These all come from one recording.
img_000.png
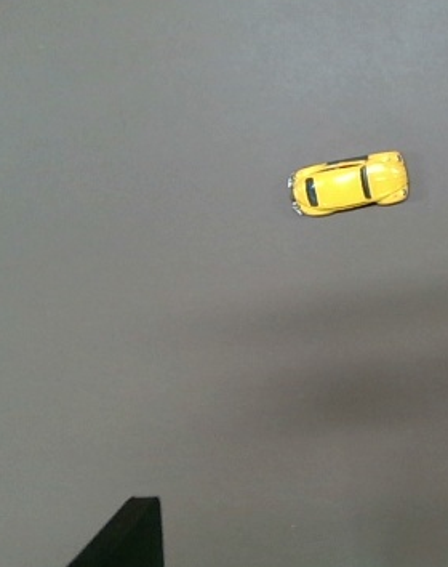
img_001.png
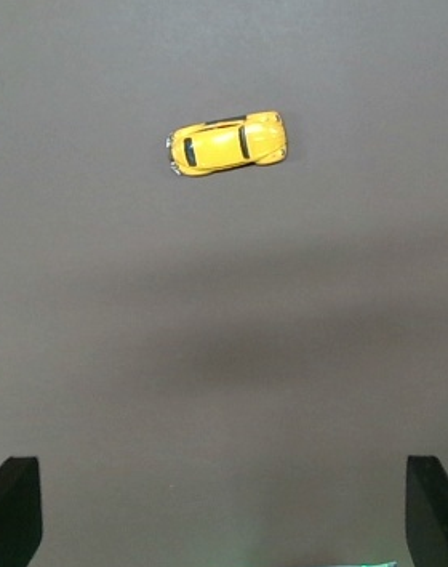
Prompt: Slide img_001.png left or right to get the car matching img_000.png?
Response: Right.

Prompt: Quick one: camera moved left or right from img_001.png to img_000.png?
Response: Left.

